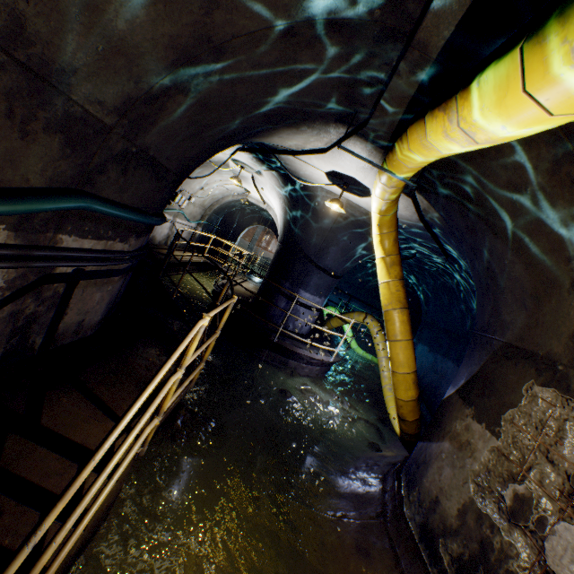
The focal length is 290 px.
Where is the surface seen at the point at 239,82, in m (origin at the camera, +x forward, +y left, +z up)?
(2.65, 0.43, 1.88)

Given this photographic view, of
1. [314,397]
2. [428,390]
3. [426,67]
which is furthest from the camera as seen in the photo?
[428,390]

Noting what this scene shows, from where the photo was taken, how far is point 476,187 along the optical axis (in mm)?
3287

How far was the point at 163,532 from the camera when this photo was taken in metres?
2.83

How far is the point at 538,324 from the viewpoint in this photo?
9.62 ft

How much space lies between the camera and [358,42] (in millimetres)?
2314

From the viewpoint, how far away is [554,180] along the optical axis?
2.41 metres

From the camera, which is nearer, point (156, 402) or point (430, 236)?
point (156, 402)

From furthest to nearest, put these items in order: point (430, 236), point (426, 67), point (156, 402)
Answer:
point (430, 236)
point (426, 67)
point (156, 402)

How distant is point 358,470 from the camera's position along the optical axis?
4.88 m

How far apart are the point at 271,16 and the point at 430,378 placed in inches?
432

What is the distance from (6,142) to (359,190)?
5.08m

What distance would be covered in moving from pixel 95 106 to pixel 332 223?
6246mm

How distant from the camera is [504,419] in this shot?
3.00 metres

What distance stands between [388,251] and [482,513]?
352 cm

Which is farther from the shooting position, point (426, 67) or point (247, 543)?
point (247, 543)

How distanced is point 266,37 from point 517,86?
6.27ft

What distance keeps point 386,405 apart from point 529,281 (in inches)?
248

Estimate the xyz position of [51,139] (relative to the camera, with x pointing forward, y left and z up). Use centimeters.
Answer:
(188, 154, 97)

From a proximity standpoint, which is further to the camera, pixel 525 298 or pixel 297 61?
pixel 525 298

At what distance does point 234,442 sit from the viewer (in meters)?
4.50

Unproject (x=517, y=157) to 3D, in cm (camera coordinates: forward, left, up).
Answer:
(258, -208, 117)

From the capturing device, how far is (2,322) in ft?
7.48
